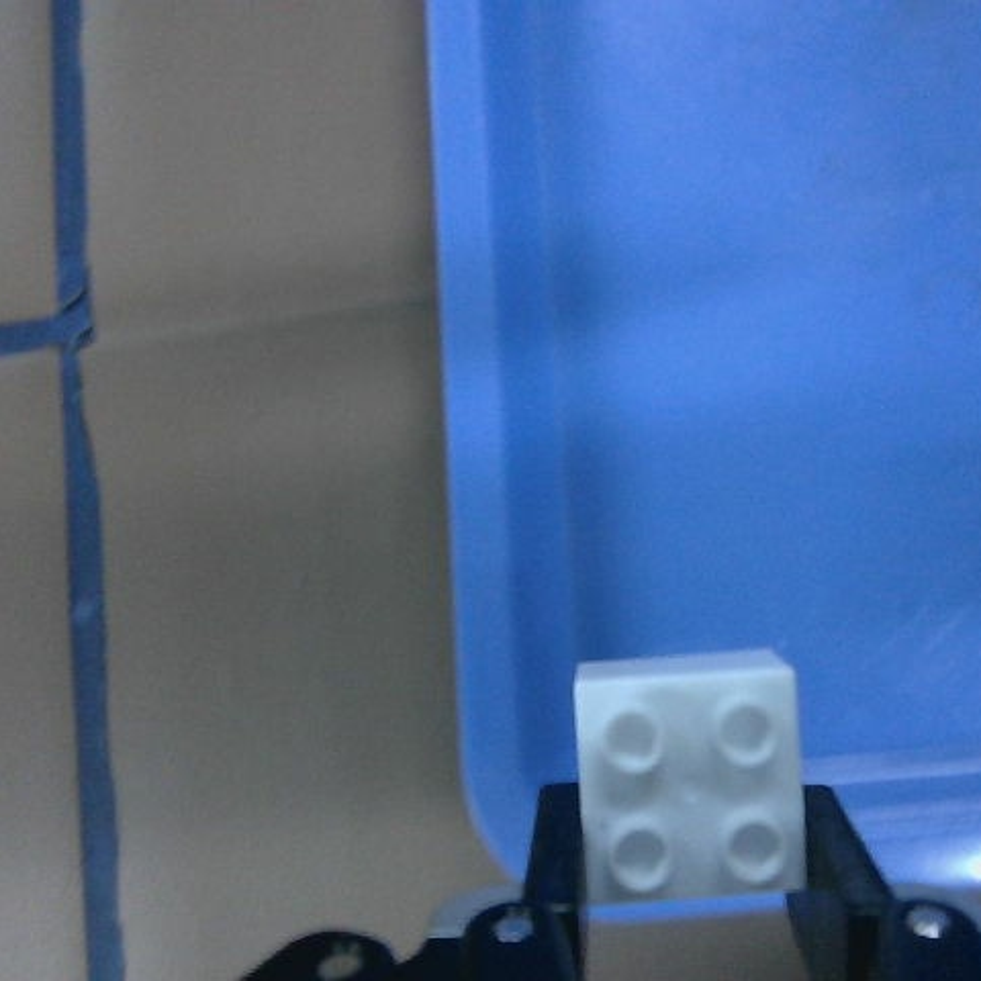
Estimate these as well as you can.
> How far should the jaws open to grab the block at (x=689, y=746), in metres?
0.031 m
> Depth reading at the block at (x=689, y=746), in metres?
0.135 m
